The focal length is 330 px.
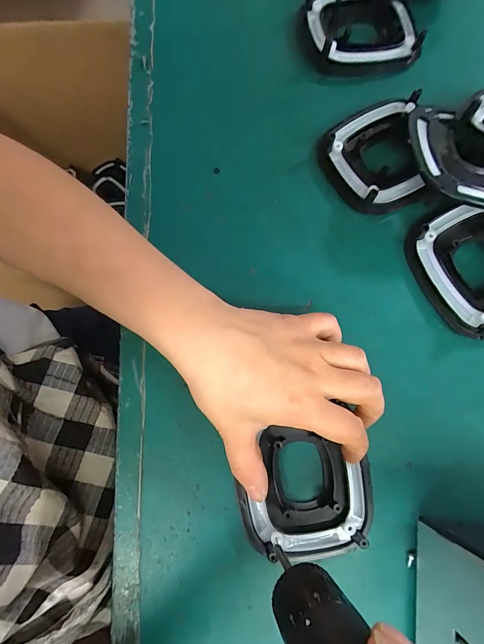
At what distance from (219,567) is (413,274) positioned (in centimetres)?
26.7

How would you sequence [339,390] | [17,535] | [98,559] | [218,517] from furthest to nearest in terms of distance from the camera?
[98,559], [17,535], [218,517], [339,390]

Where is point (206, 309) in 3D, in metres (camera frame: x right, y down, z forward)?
(-0.022, -0.007, 0.205)

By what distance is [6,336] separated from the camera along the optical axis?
0.988 ft

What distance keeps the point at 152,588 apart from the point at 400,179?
366 mm

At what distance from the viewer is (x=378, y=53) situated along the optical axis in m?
0.324

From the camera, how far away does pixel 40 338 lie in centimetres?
34.1

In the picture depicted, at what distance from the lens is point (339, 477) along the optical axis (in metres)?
0.232

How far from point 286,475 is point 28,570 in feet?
0.733

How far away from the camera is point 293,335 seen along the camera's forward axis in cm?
21.8

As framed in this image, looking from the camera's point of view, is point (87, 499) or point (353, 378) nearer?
point (353, 378)

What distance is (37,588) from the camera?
29.5 cm

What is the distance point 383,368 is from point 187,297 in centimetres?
16.4

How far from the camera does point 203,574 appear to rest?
220 millimetres

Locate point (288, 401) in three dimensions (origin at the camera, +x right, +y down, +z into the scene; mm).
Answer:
(27, 47, 191)

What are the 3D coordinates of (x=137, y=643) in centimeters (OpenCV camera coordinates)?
(-6.9, 21.2, 20.7)

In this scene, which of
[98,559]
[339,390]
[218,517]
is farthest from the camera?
[98,559]

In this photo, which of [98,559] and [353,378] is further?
[98,559]

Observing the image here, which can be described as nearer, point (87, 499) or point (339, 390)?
point (339, 390)

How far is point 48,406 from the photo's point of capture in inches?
12.89

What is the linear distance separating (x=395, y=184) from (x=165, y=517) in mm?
319

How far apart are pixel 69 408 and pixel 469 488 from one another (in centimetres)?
35.9

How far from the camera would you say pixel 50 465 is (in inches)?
12.31
